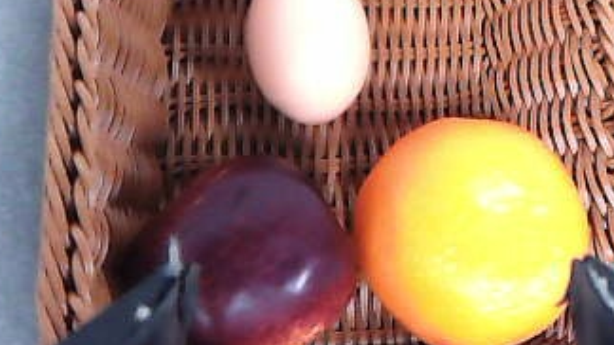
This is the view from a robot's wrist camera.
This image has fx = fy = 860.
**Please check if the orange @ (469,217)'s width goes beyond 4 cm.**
Yep.

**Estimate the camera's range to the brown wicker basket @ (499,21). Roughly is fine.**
I'd say 35 cm.

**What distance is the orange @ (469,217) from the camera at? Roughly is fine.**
Depth: 26 cm.

